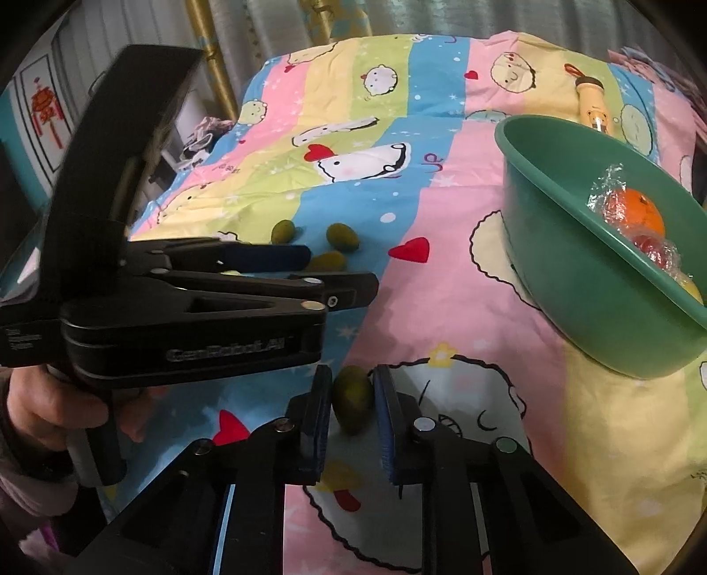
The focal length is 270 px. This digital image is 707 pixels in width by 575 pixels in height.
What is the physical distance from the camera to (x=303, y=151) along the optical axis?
345mm

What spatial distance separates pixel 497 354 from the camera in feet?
0.367

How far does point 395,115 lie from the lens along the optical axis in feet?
1.535

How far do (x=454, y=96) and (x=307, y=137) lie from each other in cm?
30.4

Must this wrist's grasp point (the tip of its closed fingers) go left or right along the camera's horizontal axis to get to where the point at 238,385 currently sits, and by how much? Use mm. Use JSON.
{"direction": "left", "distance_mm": 65}

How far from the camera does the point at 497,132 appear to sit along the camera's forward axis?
0.113m

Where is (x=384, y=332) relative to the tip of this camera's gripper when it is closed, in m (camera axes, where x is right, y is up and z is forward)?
(0.017, 0.020, 0.018)

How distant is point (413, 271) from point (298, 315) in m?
0.108

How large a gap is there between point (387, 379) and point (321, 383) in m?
0.027

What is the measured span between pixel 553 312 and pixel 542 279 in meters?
0.018

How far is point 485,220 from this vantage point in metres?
0.177

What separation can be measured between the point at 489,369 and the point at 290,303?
85 millimetres

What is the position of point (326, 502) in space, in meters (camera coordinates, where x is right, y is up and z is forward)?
(-0.010, -0.084, 0.092)

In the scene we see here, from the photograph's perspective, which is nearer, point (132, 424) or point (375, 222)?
point (132, 424)

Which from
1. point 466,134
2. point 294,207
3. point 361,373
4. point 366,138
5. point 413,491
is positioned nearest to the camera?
point 413,491

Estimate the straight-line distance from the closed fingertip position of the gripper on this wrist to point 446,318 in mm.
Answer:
59

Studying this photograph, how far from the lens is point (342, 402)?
10.9cm

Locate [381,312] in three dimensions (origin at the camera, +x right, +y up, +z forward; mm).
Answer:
(17, -6, 156)

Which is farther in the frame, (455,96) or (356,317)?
(455,96)

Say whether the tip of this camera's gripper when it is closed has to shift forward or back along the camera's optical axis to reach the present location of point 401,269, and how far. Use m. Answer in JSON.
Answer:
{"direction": "forward", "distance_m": 0.044}

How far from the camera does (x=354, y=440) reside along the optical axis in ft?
0.348

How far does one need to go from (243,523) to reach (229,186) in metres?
0.378

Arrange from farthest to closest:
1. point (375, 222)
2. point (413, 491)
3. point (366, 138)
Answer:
1. point (366, 138)
2. point (375, 222)
3. point (413, 491)

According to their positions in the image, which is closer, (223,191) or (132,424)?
(132,424)

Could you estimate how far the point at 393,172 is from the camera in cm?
27.6

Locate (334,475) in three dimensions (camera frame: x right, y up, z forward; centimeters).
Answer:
(-0.7, -7.2, 9.8)

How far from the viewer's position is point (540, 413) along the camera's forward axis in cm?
8.9
